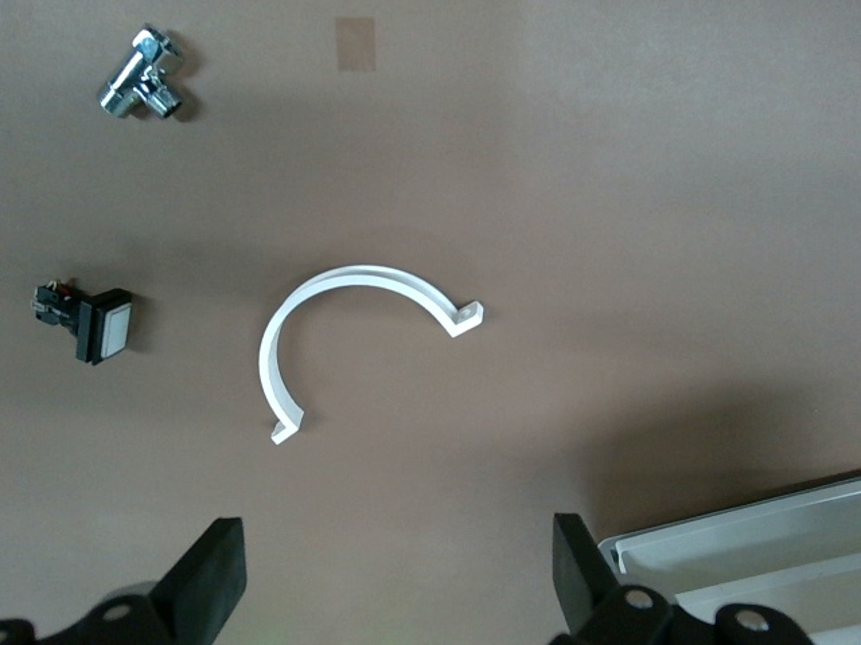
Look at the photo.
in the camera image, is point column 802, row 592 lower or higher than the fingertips lower
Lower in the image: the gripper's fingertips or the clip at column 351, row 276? the gripper's fingertips
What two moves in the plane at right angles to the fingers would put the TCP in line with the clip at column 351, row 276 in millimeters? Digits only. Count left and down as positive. 48, -81
